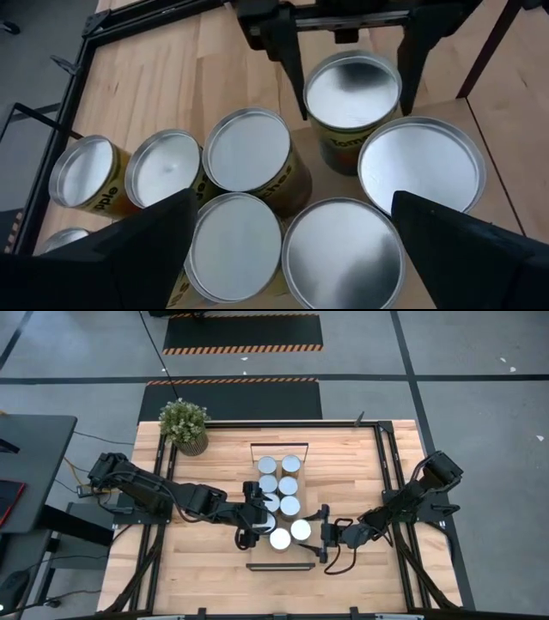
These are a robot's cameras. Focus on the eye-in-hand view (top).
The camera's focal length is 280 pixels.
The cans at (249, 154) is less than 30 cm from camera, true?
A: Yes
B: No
A
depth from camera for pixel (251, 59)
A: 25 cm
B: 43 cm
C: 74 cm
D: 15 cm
B
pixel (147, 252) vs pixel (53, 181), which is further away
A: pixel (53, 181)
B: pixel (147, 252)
A
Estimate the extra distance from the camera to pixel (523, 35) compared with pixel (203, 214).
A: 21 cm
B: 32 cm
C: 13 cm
C
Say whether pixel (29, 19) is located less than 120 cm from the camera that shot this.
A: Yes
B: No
B
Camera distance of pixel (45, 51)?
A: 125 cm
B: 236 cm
B
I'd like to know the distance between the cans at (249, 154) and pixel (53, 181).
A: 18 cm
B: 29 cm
A
